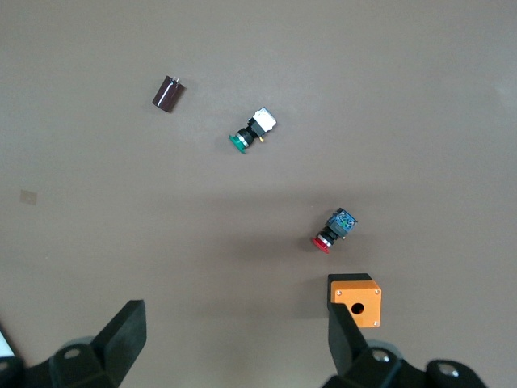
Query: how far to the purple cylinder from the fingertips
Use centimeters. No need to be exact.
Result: 43 centimeters
